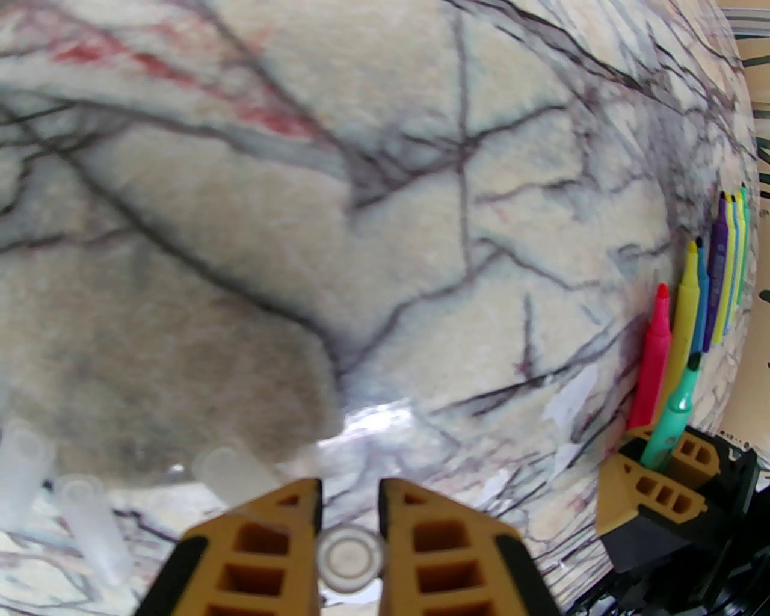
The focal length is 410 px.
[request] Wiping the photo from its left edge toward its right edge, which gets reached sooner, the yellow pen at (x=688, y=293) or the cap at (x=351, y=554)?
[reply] the cap
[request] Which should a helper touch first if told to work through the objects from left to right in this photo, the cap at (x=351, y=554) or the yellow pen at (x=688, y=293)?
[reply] the cap
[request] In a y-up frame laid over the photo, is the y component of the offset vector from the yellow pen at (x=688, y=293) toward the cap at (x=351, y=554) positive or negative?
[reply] negative
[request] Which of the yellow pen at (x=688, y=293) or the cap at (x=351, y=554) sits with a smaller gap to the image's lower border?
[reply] the cap
